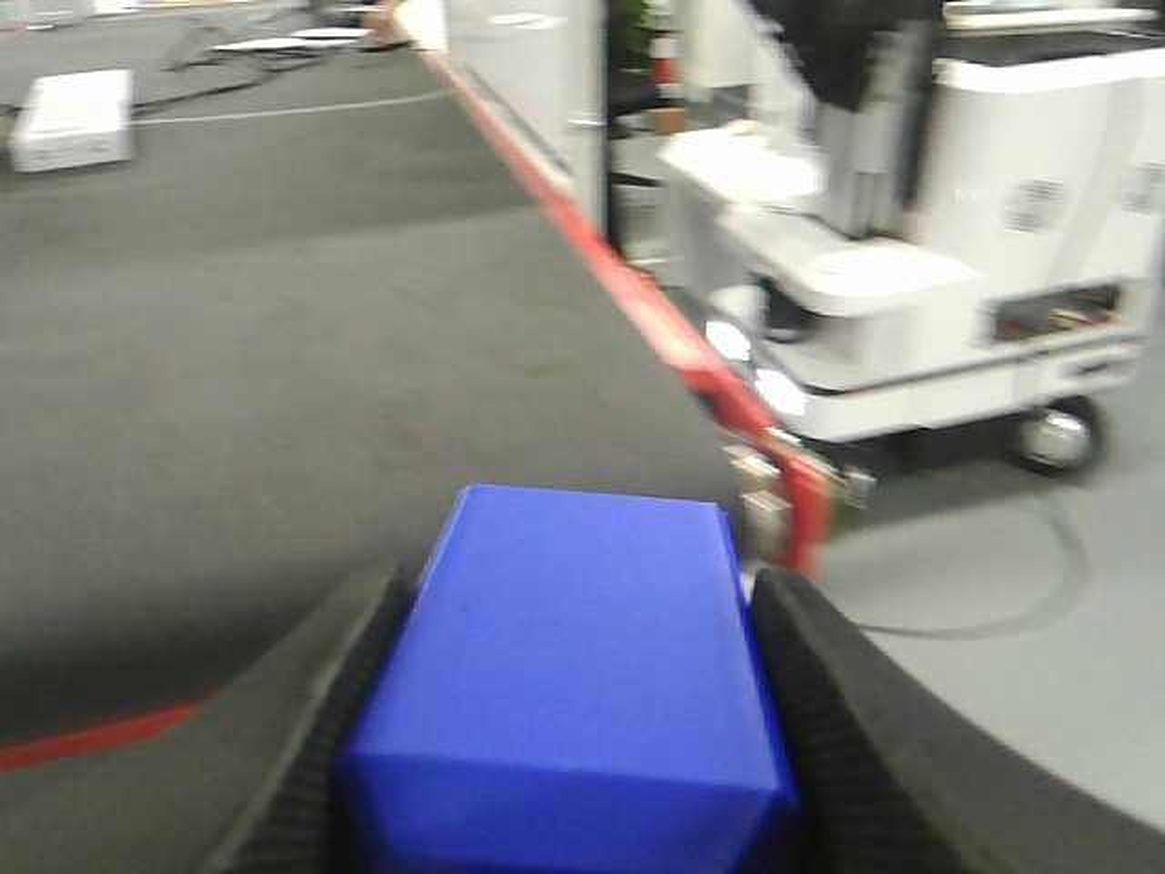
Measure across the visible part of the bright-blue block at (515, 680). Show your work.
Physical size ~ 4.0 cm
Edge pixels: (379, 680), (759, 680)
Size in pixels = 759 - 379 = 380 px
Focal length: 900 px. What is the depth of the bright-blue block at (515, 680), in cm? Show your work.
Distance = focal length * physical size / size in pixels = 900 * 4.0 / 380 = 9.5 cm
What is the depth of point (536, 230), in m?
0.97
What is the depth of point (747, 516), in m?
0.60
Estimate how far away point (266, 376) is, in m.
0.70
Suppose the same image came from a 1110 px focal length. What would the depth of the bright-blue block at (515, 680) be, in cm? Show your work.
Distance = focal length * physical size / size in pixels = 1110 * 4.0 / 380 = 11.7 cm
